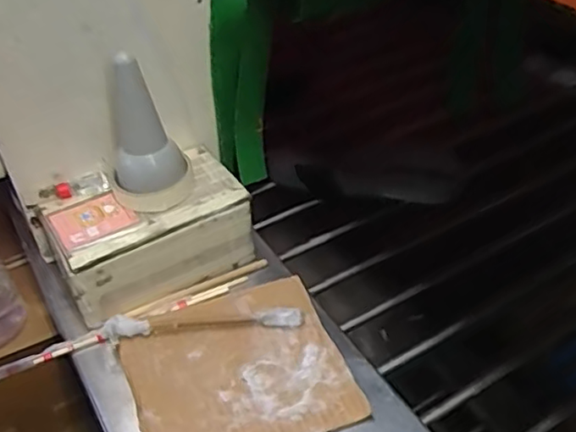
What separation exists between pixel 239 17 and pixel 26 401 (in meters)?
0.532

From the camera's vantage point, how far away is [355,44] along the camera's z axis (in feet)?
3.319

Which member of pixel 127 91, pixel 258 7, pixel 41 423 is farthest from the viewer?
pixel 41 423

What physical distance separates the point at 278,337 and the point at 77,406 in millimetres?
383

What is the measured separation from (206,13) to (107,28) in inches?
4.38

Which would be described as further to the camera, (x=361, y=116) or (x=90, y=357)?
(x=361, y=116)

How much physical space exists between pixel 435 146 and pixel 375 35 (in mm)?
226

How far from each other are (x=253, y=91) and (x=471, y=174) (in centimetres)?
36.0

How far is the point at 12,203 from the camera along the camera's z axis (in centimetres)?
69.6

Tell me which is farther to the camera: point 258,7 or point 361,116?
point 361,116

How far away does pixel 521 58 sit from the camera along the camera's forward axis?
1099 millimetres

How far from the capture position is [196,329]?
59.8cm

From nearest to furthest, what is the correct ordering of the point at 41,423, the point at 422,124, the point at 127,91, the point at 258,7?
the point at 127,91 → the point at 258,7 → the point at 41,423 → the point at 422,124

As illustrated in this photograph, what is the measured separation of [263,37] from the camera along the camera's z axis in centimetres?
66.3

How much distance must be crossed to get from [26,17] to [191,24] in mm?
156

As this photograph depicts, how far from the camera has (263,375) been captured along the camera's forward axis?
0.564m

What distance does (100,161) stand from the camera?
650 millimetres

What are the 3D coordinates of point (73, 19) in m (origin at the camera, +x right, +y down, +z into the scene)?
(-0.191, -0.174, 0.543)

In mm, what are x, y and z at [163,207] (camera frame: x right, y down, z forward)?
(-125, -8, 611)

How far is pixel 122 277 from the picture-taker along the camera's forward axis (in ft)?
1.949

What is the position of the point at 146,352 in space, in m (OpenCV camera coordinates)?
(-0.135, 0.130, 0.581)

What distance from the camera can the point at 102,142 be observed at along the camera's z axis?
0.637 metres

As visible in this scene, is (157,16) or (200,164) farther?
(200,164)
